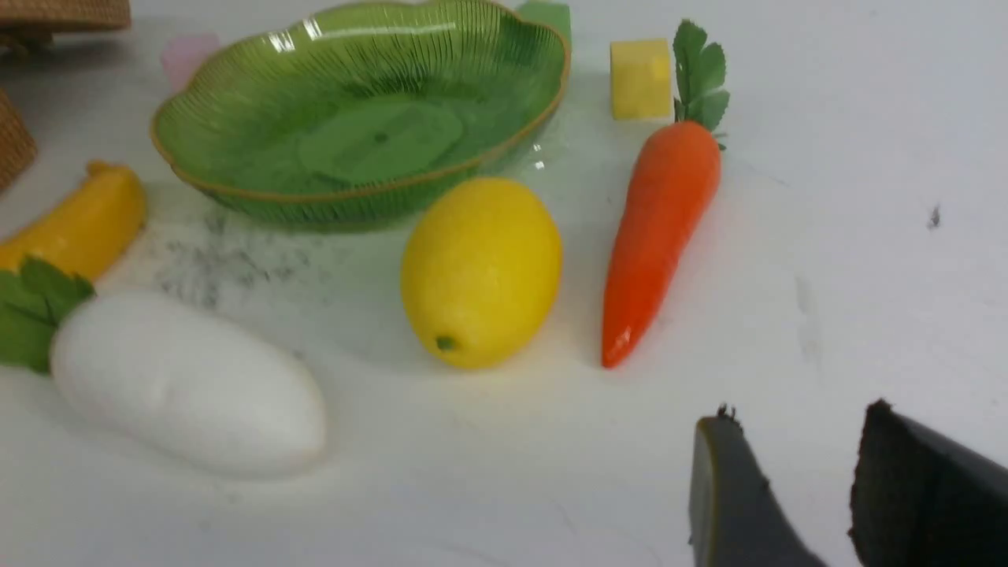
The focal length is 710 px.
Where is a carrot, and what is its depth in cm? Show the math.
Position in the image: (677, 168)
Edges: (627, 188), (704, 212)
Span in pixels = √((704 − 627)² + (212 − 188)²) = 81 px
Actual span ≈ 3.7 cm
Distance from the camera = focal length × actual span ÷ span in pixels = 710 × 3.7 ÷ 81 = 32.4 cm
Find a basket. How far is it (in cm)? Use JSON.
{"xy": [19, 150], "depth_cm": 47.0}
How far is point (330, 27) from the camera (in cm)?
50.1
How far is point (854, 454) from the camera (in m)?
0.254
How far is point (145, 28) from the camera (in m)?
0.664
